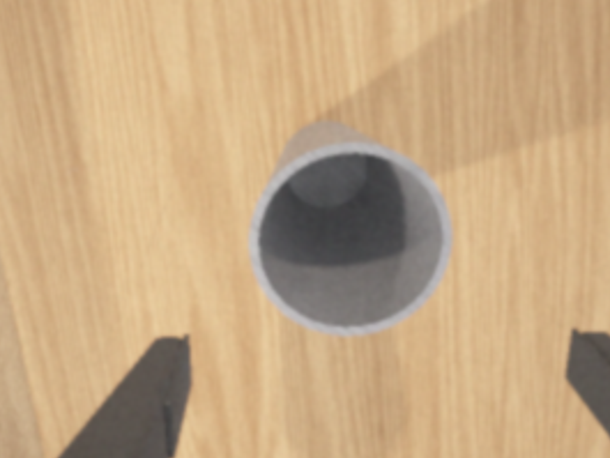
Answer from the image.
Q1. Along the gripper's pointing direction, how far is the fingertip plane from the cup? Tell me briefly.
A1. 0.128m from the fingertips.

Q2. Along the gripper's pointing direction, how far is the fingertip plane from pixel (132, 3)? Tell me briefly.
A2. 0.171m from the fingertips.

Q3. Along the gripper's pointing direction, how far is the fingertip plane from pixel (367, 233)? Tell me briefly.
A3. 0.119m from the fingertips.

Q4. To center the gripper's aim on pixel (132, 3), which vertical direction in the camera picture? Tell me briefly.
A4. Up from the camera's view.

